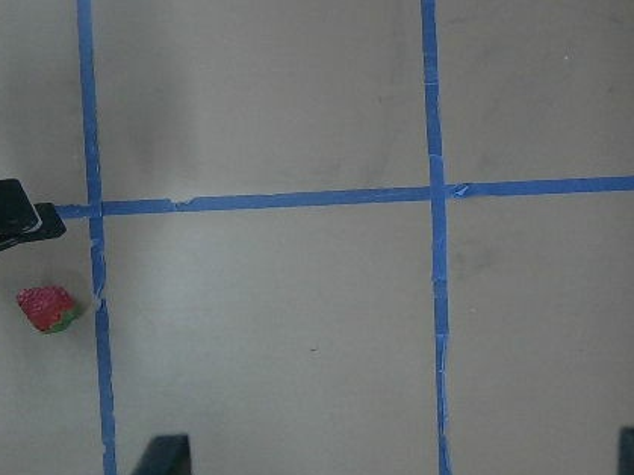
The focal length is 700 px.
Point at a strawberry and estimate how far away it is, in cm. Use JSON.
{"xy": [47, 306], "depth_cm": 47.6}
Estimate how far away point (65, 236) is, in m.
0.501
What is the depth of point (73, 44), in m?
0.493
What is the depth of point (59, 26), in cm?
49.2
